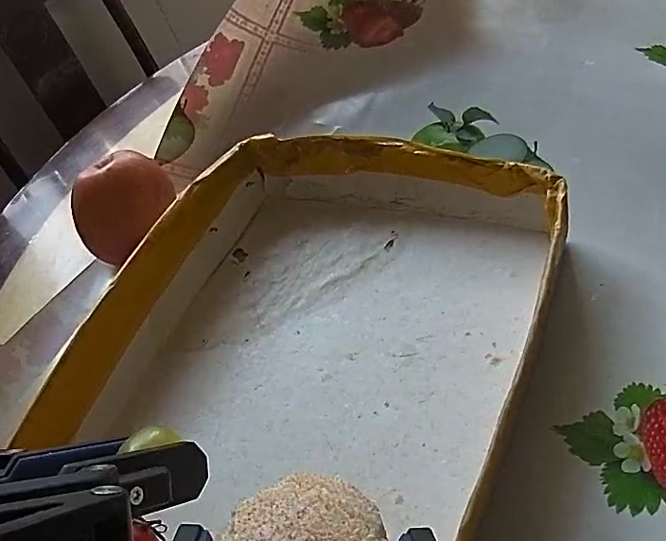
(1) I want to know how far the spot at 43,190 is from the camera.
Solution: ~57.4cm
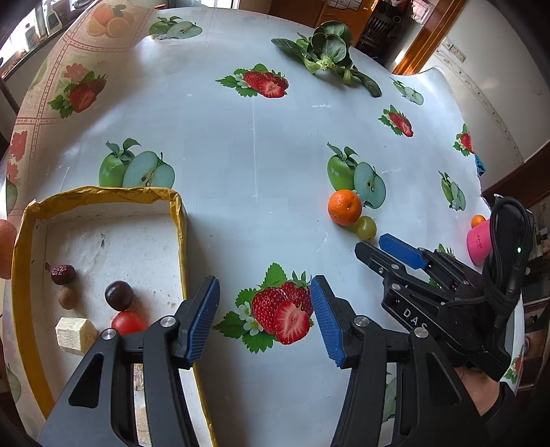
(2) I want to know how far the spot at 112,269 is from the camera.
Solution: ~15.4cm
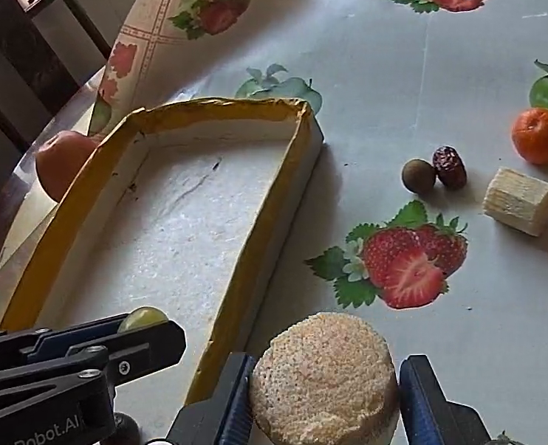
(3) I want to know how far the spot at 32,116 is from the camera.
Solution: ~115.8cm
